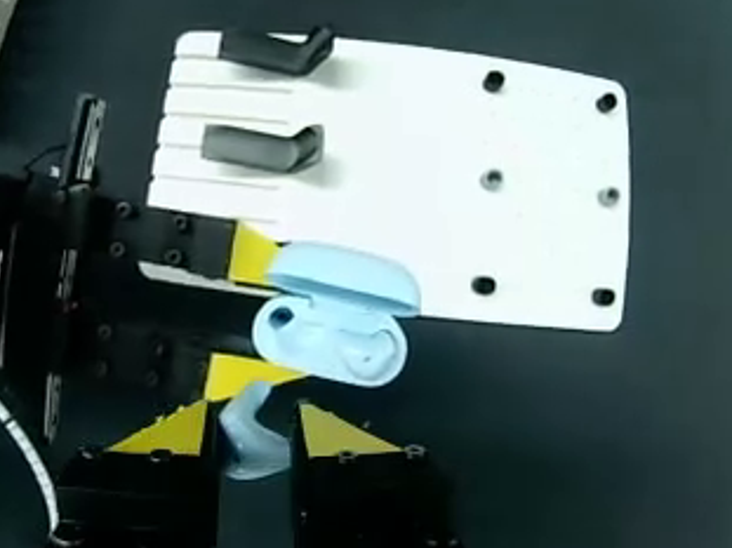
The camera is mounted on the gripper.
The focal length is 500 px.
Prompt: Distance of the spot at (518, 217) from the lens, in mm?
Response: I'd say 284 mm.

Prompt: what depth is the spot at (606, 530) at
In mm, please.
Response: About 296 mm from the camera.

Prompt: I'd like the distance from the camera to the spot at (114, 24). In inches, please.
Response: Estimated at 11.1 in.

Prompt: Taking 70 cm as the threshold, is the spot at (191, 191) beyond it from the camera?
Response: No

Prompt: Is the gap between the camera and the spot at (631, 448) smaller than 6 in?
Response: No

